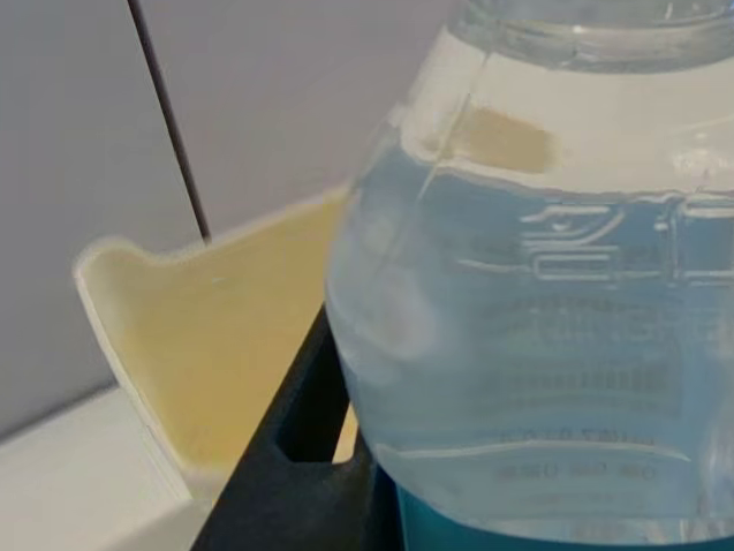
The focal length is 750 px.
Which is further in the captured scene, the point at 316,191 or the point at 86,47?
the point at 316,191

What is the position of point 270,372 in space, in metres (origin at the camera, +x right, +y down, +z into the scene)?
(-0.035, 0.037, 0.299)

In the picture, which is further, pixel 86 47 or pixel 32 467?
pixel 32 467

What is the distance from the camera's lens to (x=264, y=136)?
0.341 metres

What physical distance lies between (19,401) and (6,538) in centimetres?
5.8

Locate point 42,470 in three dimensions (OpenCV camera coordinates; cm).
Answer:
(-13.2, 8.1, 34.2)

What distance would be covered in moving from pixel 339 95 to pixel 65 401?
184 mm

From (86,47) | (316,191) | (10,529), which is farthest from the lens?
(316,191)

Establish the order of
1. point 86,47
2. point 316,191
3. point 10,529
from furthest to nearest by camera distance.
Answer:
point 316,191 → point 10,529 → point 86,47

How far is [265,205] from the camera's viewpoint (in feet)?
1.183

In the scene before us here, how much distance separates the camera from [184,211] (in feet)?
1.117

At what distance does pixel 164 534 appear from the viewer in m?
0.309

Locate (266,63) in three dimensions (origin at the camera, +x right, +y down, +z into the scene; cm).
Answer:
(-4.0, -8.8, 32.3)

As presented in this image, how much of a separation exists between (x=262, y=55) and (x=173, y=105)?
0.041 metres

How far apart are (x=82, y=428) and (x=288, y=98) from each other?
0.170 meters

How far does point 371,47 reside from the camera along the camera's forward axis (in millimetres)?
344

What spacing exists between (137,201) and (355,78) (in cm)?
10.8

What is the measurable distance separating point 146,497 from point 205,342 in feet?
0.285

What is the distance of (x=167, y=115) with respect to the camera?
314 mm

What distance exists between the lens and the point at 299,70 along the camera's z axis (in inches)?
13.07

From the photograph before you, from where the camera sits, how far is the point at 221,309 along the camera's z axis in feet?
0.901

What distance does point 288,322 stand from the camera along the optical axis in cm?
29.2
